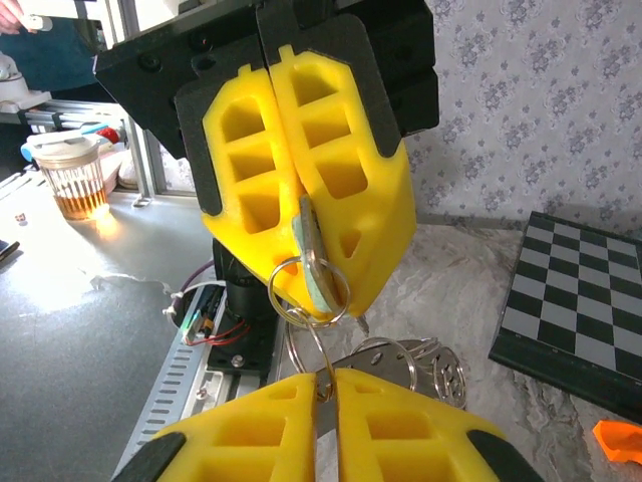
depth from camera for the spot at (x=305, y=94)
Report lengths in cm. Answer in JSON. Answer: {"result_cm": 9.8}
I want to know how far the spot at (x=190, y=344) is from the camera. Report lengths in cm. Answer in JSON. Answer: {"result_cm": 45.6}
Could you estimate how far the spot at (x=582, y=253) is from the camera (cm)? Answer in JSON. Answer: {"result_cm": 60.4}
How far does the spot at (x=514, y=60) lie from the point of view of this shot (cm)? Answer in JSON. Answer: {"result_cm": 62.4}
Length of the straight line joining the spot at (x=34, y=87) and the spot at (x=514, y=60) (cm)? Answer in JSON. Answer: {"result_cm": 124.1}
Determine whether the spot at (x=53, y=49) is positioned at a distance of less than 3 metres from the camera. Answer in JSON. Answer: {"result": true}
